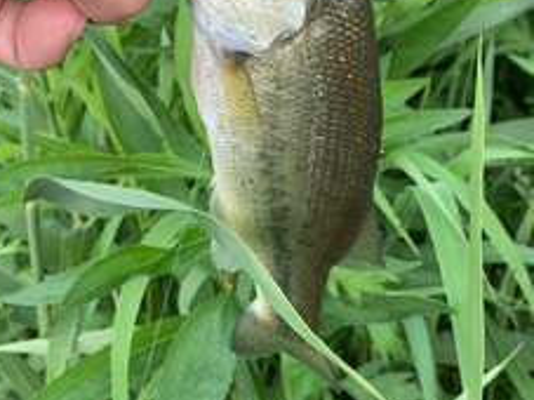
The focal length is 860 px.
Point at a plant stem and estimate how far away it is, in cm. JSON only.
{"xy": [31, 205], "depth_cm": 29.7}
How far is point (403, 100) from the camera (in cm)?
28.9
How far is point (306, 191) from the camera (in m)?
0.26
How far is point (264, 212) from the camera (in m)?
0.26
